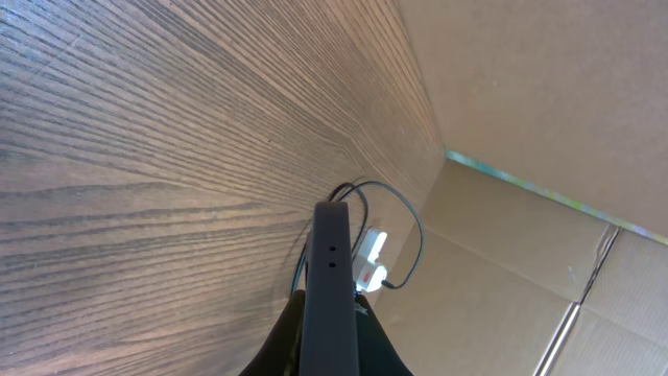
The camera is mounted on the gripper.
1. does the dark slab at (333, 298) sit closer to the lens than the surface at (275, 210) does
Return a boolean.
True
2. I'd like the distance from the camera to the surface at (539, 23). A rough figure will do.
316 mm.
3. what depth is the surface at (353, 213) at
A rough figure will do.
532 mm.
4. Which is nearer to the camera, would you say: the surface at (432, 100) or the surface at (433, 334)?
The surface at (432, 100).
